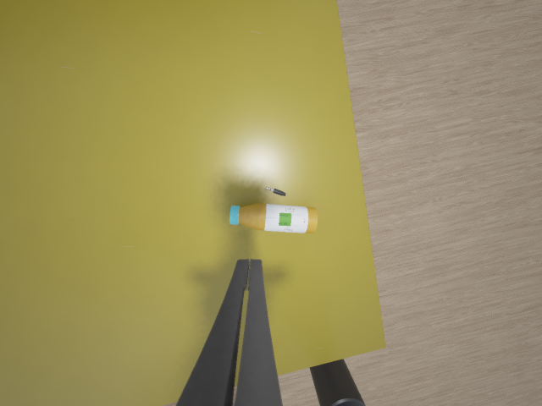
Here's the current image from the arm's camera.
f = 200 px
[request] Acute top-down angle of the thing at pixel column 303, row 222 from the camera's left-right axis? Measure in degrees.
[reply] roughly 5°
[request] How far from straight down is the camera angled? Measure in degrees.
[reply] roughly 9°
